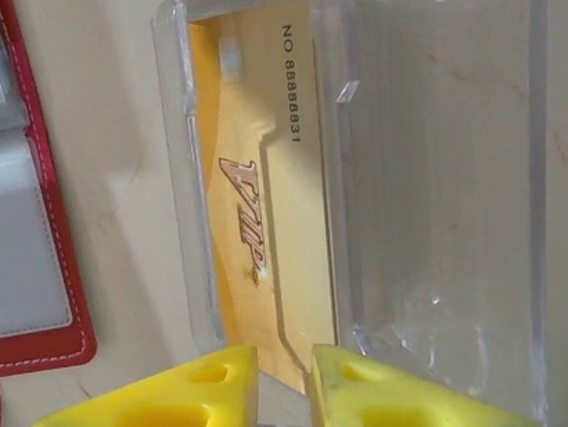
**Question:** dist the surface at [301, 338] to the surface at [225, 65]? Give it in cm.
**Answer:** 6.8 centimetres.

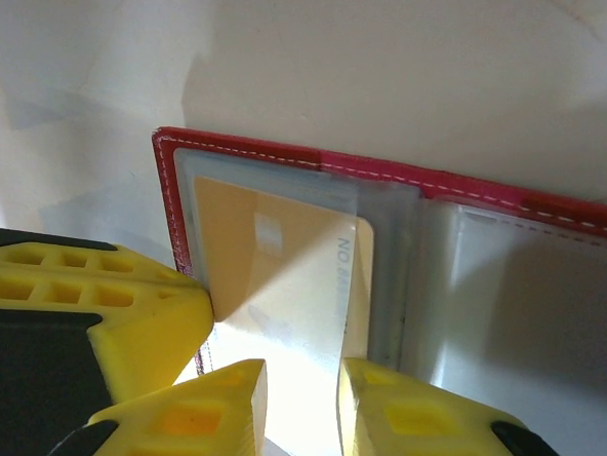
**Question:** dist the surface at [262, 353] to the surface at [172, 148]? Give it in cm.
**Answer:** 6.5 centimetres.

